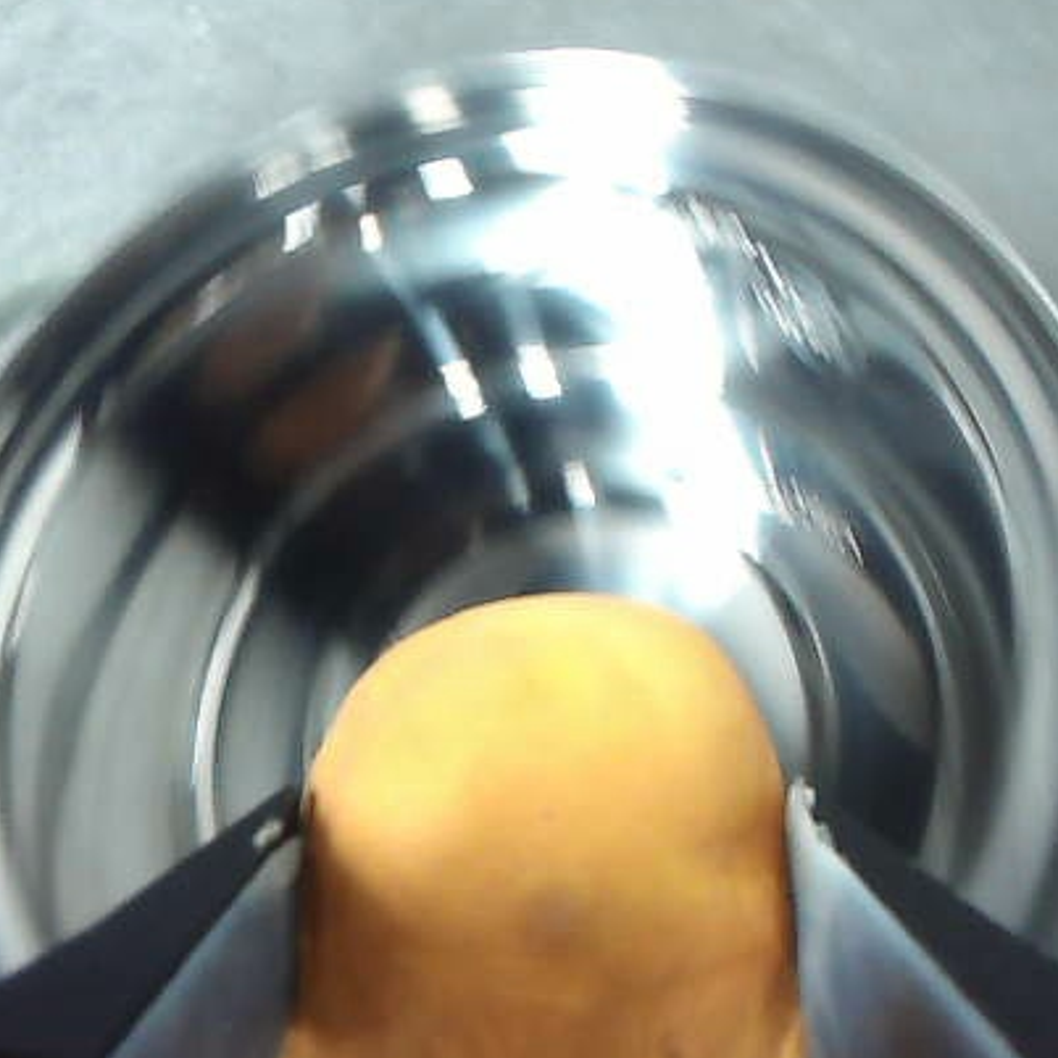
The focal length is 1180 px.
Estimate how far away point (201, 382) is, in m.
0.279
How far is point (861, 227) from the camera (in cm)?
22.8
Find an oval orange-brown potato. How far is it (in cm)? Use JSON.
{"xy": [546, 930], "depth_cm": 10.7}
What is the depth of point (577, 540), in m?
0.317
